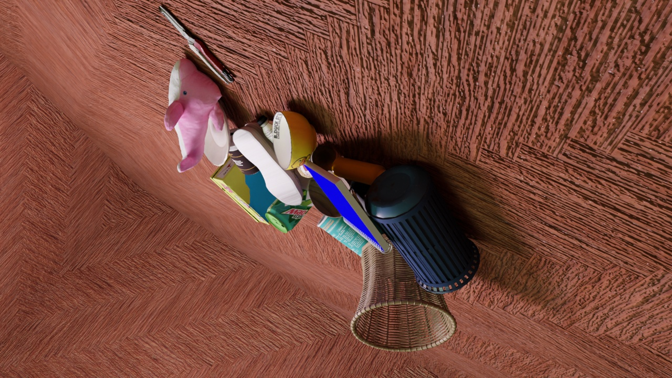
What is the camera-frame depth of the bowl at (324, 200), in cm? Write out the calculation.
Edges: (310, 181), (338, 217)
Real size across the view ≈ 10.9 cm
Size in pixels = sqrt((338 - 310)^2 + (217 - 181)^2) = 46 px
Focal length ≈ 480 px
Depth = focal length * real size / size in pixels = 480 * 10.9 / 46 = 113.7 cm
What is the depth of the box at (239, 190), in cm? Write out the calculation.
Edges: (213, 173), (269, 223)
Real size across the view ≈ 22.4 cm
Size in pixels = sqrt((269 - 213)^2 + (223 - 173)^2) = 75 px
Depth = focal length * real size / size in pixels = 480 * 22.4 / 75 = 143.4 cm
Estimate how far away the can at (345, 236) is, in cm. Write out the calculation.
Edges: (322, 216), (364, 246)
Real size across the view ≈ 13.0 cm
Size in pixels = sqrt((364 - 322)^2 + (246 - 216)^2) = 52 px
Depth = focal length * real size / size in pixels = 480 * 13.0 / 52 = 120.0 cm
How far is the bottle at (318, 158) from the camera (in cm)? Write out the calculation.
Edges: (333, 148), (305, 178)
Real size across the view ≈ 9.0 cm
Size in pixels = sqrt((333 - 305)^2 + (178 - 148)^2) = 41 px
Depth = focal length * real size / size in pixels = 480 * 9.0 / 41 = 105.4 cm
